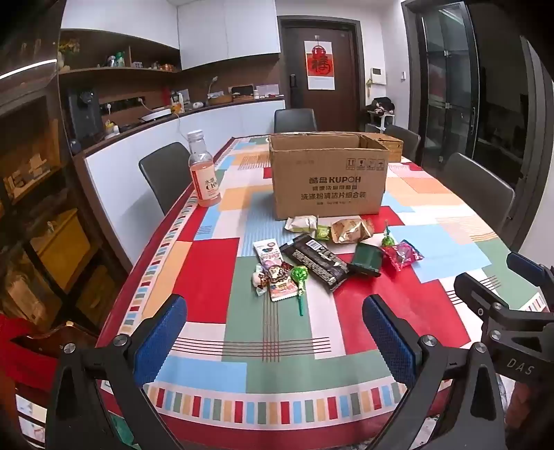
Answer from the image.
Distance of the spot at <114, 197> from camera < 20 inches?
No
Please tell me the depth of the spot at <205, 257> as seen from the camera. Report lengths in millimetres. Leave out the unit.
371
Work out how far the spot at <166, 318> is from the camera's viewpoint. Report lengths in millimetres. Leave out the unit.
85
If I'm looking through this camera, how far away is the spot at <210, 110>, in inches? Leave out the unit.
72.8
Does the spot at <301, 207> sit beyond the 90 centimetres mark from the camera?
No
